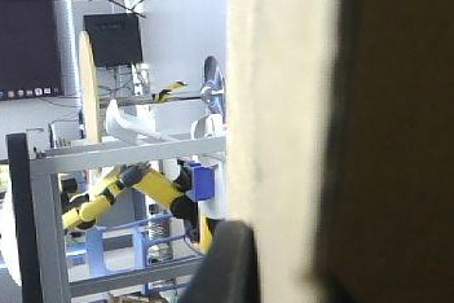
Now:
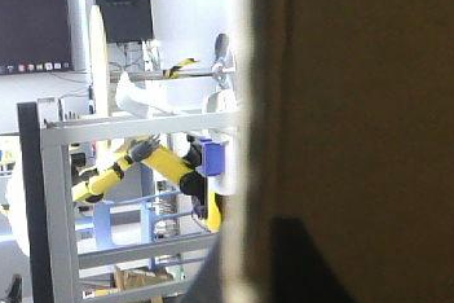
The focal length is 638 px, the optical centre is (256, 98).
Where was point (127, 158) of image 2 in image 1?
[118, 183]
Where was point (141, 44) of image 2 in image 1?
[131, 68]
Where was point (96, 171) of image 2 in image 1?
[87, 197]
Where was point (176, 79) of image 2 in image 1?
[166, 103]
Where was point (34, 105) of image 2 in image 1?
[23, 136]
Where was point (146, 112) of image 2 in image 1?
[135, 137]
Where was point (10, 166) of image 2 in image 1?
[2, 195]
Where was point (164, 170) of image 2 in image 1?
[156, 194]
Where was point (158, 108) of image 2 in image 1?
[147, 133]
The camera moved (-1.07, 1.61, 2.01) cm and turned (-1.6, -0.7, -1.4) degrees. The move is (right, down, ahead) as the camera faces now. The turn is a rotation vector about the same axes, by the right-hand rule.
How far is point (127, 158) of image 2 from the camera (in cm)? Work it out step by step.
Same point in image 1: (118, 183)
Lens distortion: small
Corrected for the turn = (118, 183) rotated by (1.6, 0.7, 1.4) degrees = (125, 161)
Shift in y = 161 - 158 = 3 px, too small to triangulate
Depth ≈ 333.0 cm
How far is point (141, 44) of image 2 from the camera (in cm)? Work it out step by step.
Same point in image 1: (131, 68)
Lens distortion: small
Corrected for the turn = (131, 68) rotated by (1.6, 0.7, 1.4) degrees = (140, 47)
Shift in y = 47 - 44 = 3 px, too small to triangulate
Depth ≈ 500.3 cm
